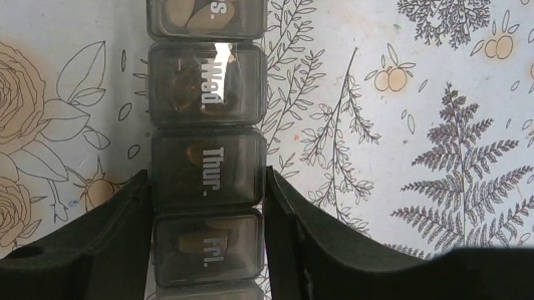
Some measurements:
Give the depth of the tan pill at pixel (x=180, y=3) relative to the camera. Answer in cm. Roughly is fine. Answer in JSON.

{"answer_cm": 12}

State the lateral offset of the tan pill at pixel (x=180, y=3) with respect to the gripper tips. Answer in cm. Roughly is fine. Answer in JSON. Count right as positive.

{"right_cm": -1}

